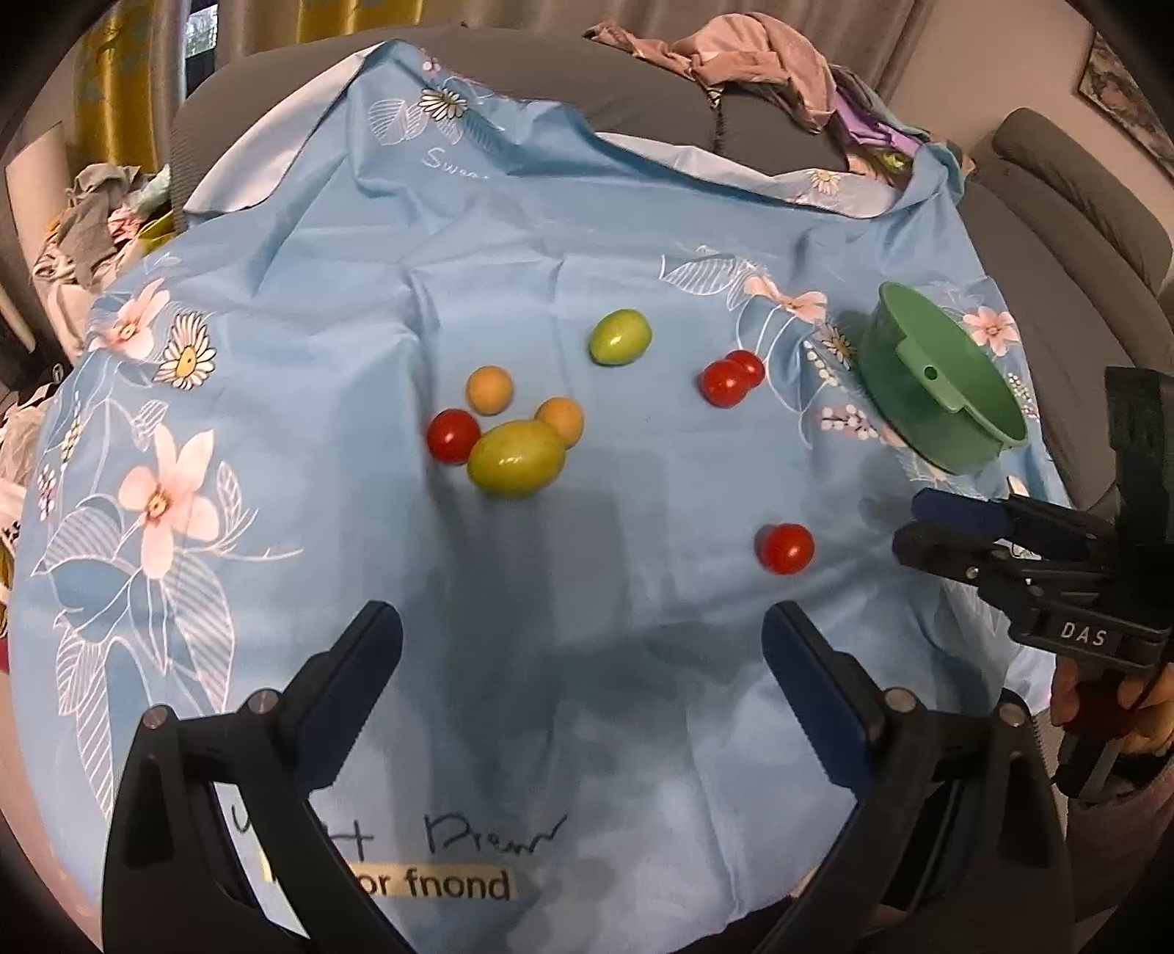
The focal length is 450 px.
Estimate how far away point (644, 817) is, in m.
0.130
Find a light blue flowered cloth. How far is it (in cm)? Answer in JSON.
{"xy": [580, 763], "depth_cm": 14.3}
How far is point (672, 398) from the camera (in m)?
0.277
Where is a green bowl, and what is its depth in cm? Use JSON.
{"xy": [943, 395], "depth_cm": 24.7}
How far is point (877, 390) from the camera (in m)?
0.320
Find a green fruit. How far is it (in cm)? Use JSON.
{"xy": [515, 459], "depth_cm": 19.5}
